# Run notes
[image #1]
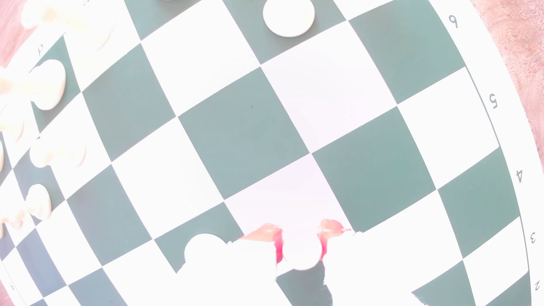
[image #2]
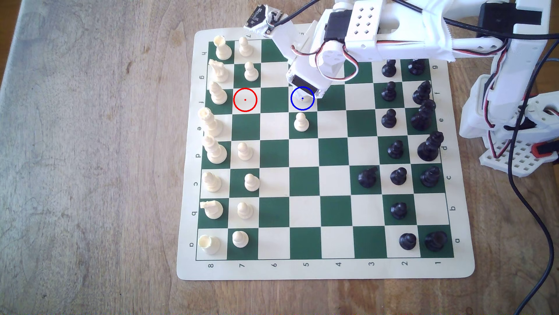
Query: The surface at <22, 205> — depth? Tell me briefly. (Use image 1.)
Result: Somewhere near 12.2 cm.
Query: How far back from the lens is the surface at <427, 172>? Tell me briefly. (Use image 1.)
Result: The depth is 12.9 cm.
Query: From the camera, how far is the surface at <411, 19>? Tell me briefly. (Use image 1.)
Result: Maybe 12.2 cm.
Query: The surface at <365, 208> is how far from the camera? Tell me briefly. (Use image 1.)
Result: Its depth is about 13.1 cm.
